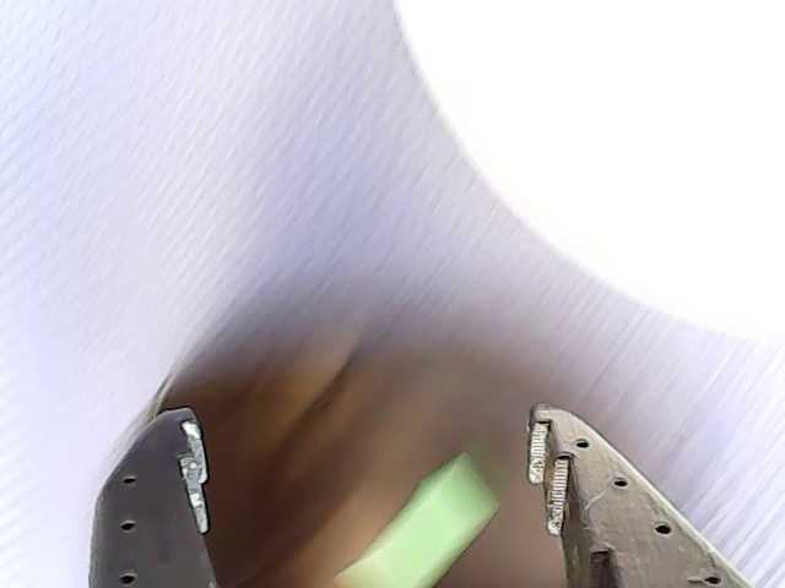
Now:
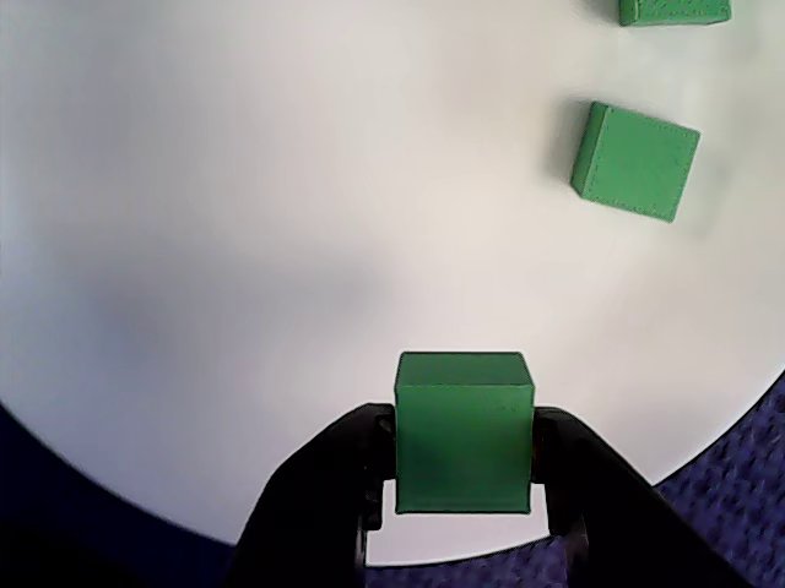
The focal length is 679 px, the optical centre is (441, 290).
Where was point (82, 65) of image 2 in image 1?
out of view
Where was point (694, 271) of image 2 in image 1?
out of view
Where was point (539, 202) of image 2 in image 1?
out of view
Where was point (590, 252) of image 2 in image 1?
out of view
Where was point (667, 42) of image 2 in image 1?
out of view
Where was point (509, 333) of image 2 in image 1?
out of view
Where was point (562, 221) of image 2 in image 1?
out of view
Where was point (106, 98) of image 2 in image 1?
out of view
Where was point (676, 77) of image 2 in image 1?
out of view
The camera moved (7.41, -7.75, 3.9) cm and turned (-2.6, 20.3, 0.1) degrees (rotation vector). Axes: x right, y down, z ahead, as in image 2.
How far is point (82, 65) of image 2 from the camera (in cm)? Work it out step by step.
Match in image 1: out of view, so can't triangulate
Depth by eye ≈ 15.8 cm
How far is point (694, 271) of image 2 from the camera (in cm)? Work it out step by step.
Match in image 1: out of view, so can't triangulate
Depth by eye ≈ 16.7 cm
